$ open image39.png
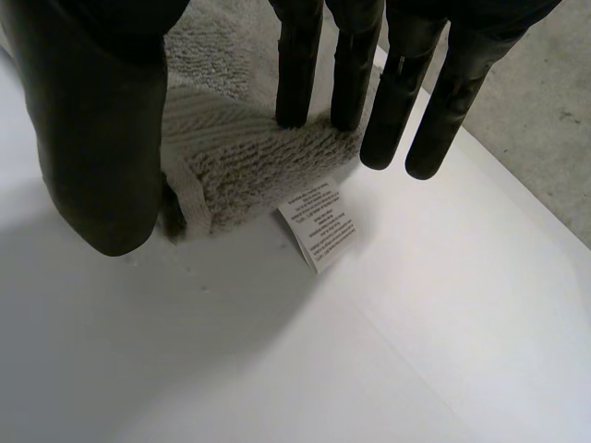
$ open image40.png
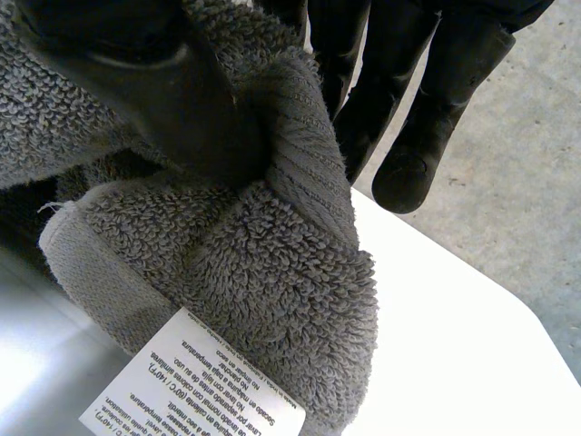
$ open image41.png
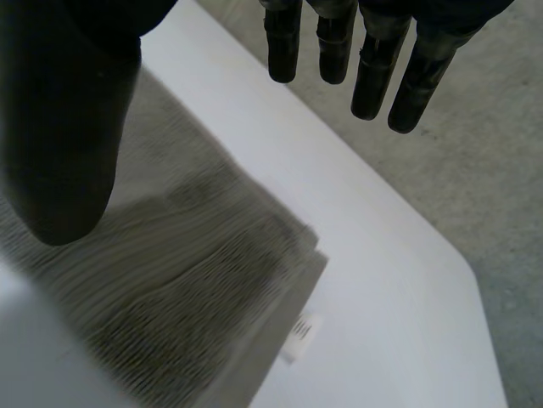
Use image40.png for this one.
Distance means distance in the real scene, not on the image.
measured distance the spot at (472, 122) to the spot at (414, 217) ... 18 cm
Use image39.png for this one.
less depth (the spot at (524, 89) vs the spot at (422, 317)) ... The spot at (422, 317)
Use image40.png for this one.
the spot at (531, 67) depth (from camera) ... 53 cm
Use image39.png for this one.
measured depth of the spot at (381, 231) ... 29 cm
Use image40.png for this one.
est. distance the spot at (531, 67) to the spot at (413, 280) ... 37 cm
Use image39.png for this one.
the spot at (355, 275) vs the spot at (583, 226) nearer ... The spot at (355, 275)
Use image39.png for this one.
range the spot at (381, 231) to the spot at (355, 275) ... 6 cm
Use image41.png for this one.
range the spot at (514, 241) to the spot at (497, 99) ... 25 cm
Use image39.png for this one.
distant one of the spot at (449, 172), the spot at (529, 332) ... The spot at (449, 172)
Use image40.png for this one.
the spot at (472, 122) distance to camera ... 58 cm
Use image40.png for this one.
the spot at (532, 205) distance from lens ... 58 cm
